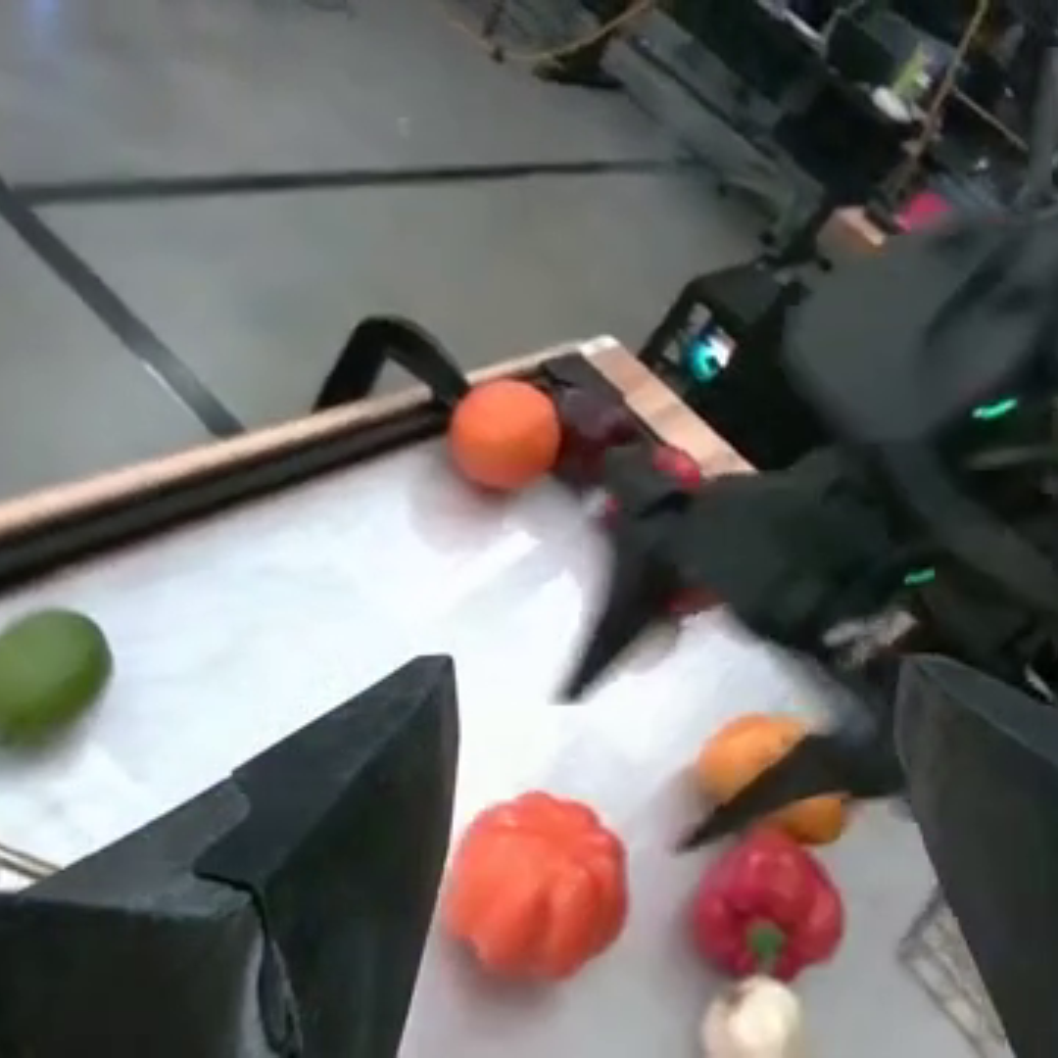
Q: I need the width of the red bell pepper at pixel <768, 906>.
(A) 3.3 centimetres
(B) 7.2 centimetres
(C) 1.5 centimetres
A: (B) 7.2 centimetres
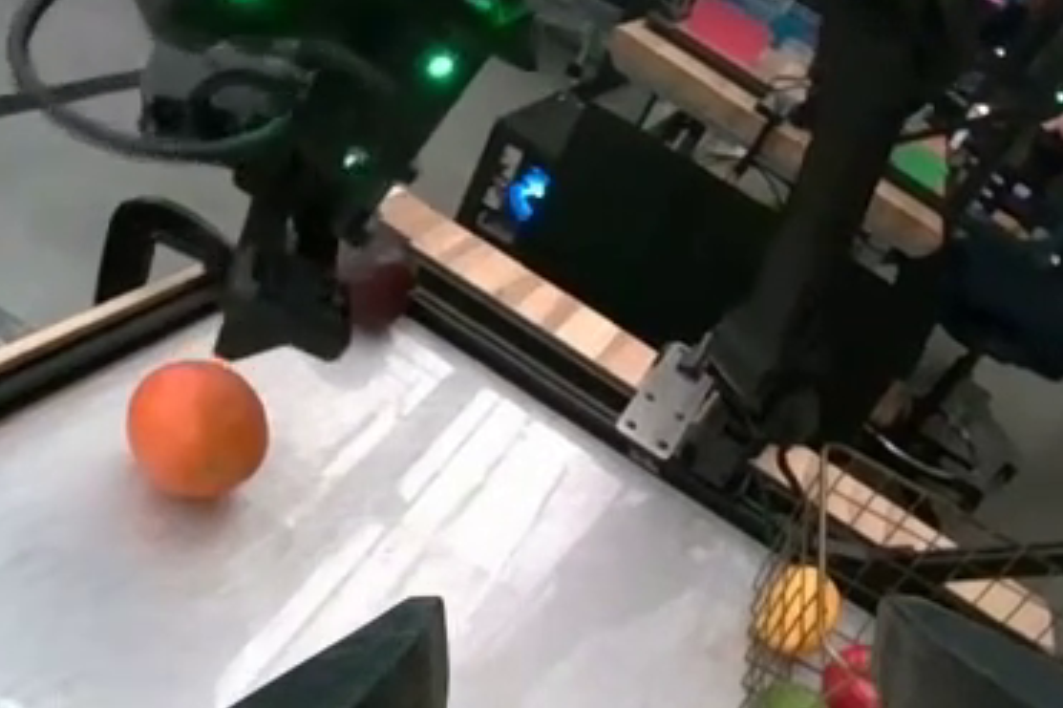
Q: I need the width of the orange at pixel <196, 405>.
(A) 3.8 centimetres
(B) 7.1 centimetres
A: (B) 7.1 centimetres
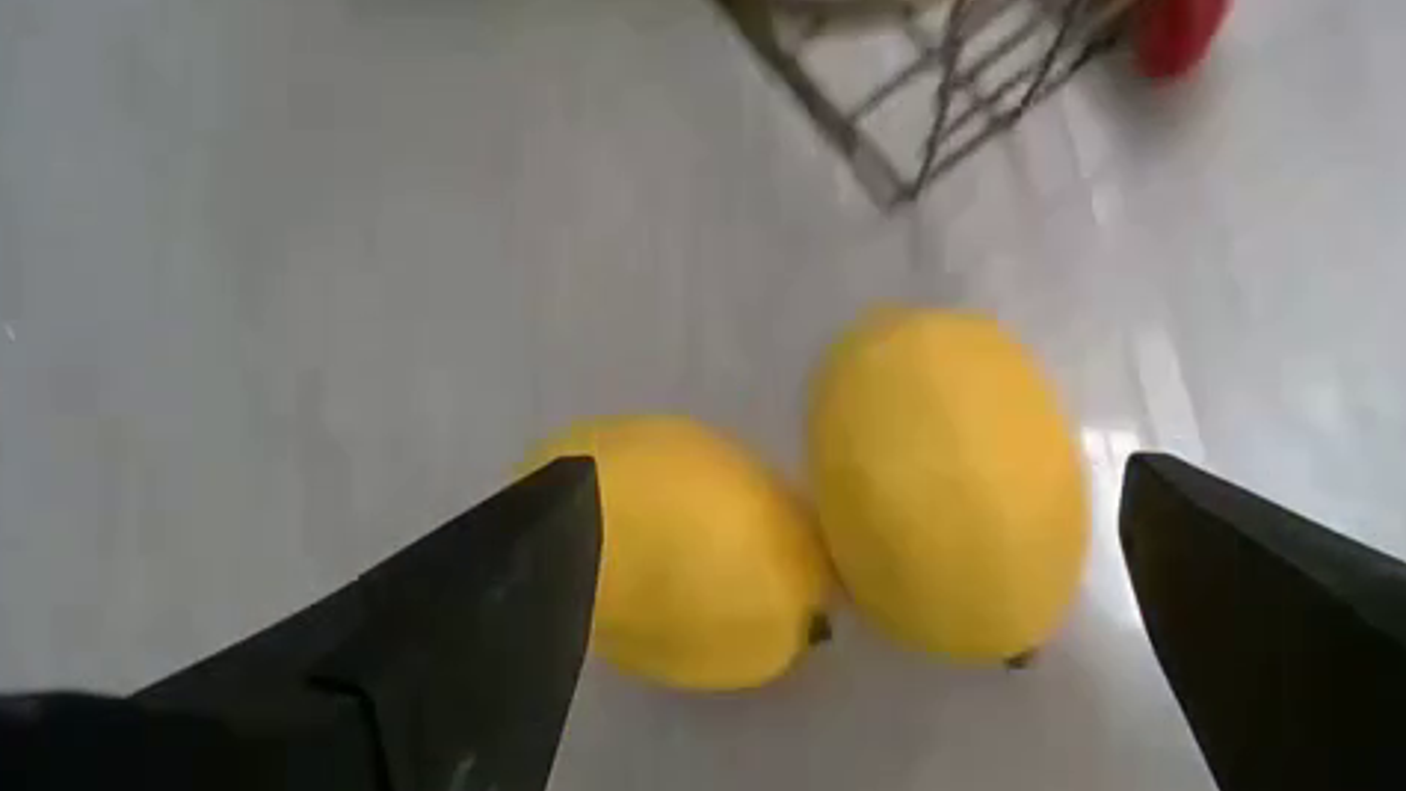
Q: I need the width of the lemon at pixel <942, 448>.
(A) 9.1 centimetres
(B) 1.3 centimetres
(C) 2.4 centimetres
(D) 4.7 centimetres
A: (D) 4.7 centimetres
